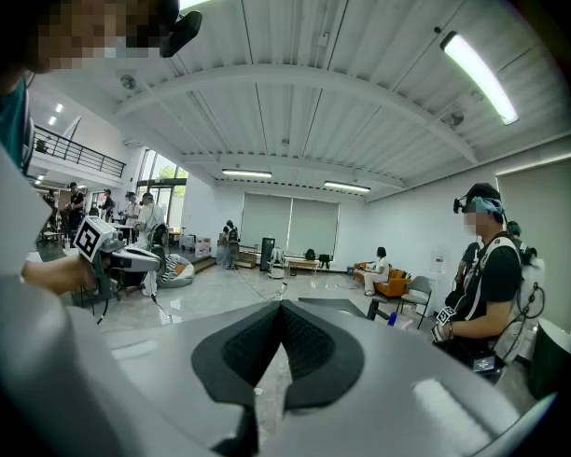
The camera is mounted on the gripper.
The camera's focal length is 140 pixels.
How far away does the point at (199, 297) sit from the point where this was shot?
2.17 metres

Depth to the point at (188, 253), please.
4.14 metres

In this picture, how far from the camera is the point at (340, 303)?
1.12 metres

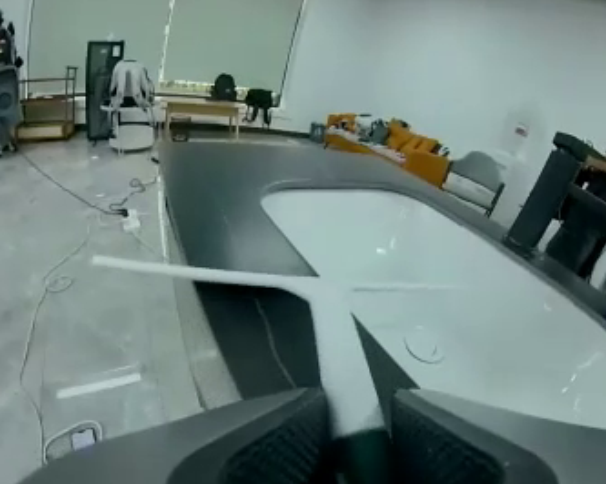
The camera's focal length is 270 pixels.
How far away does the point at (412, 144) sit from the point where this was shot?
3.25 metres

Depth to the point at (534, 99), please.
2.01 metres

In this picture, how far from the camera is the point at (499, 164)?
2.28 metres

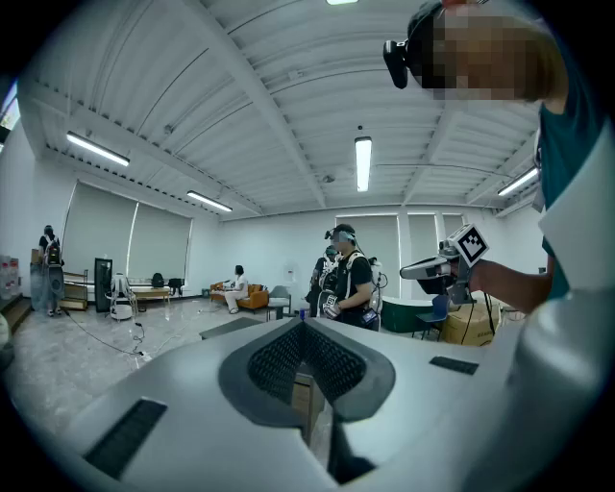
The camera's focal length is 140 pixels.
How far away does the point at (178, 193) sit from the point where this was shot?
3.13 metres

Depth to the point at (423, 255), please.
3.07 metres

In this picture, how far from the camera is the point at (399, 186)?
2.76 metres

